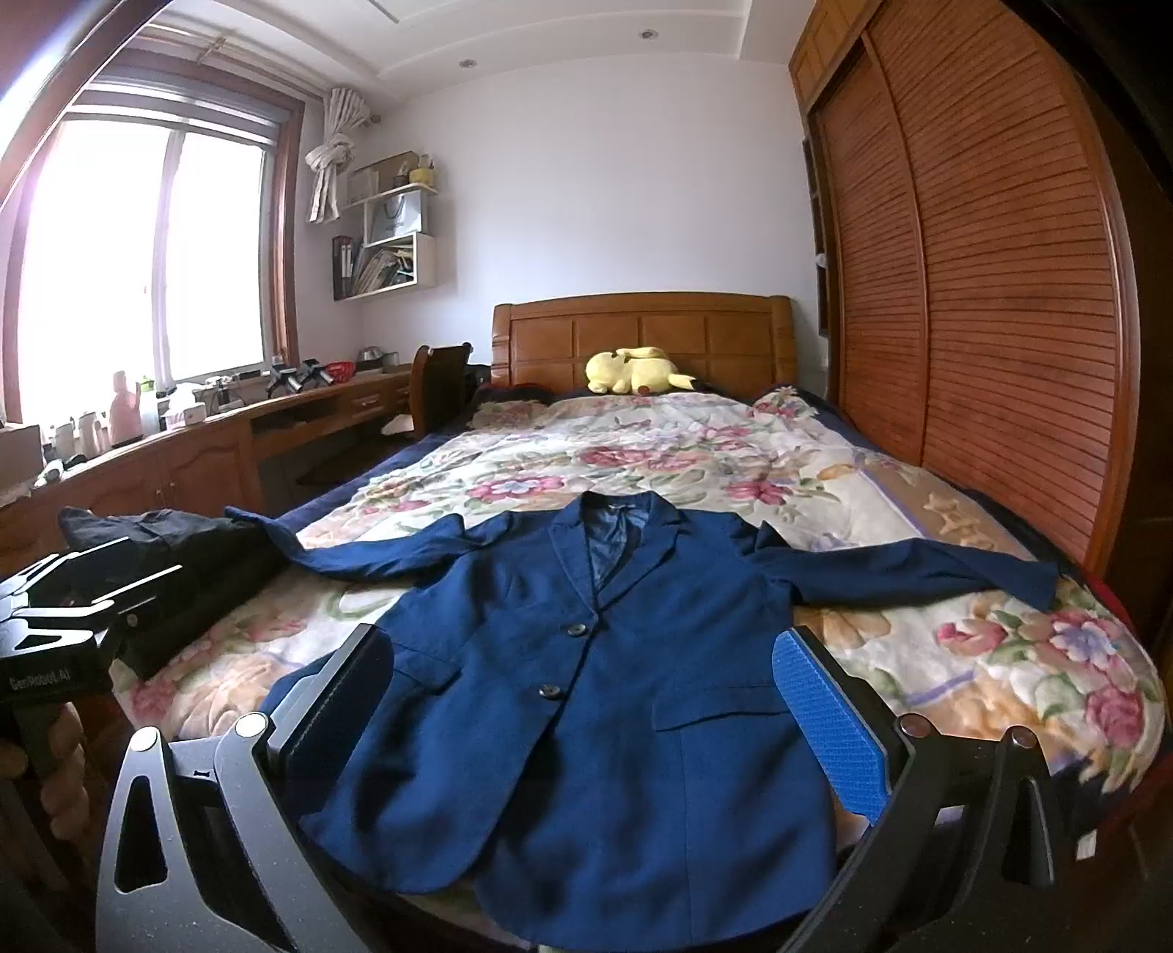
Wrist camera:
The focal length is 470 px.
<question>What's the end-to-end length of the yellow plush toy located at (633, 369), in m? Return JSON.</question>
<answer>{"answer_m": 0.382}</answer>
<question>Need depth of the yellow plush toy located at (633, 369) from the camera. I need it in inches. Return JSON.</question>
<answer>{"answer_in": 75.5}</answer>
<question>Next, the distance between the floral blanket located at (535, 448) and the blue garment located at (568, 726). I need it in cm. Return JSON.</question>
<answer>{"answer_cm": 114.7}</answer>
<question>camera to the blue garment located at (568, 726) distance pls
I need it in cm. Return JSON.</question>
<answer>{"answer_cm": 29.9}</answer>
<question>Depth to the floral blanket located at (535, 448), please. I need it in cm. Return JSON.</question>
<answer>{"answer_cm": 139.4}</answer>
